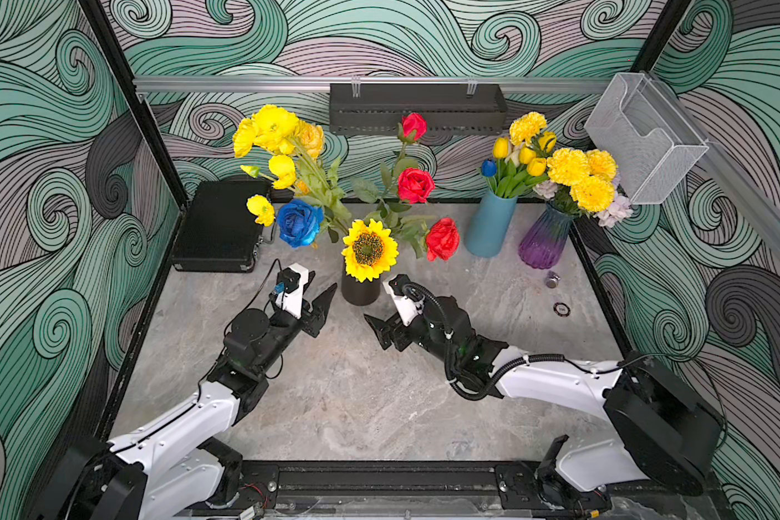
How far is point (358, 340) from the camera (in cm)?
94.2
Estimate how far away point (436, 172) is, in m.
1.214
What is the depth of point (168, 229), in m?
1.198
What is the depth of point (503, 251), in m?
1.106
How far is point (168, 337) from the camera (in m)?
0.951
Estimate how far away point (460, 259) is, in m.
1.095
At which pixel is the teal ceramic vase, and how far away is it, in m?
(487, 232), 1.024 m
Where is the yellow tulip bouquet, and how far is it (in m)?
(508, 172), 0.893 m
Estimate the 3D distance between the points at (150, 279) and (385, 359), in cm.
67.2
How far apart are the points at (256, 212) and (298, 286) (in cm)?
14.7
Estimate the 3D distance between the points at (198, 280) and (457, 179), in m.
0.799
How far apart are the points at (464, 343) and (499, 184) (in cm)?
42.6
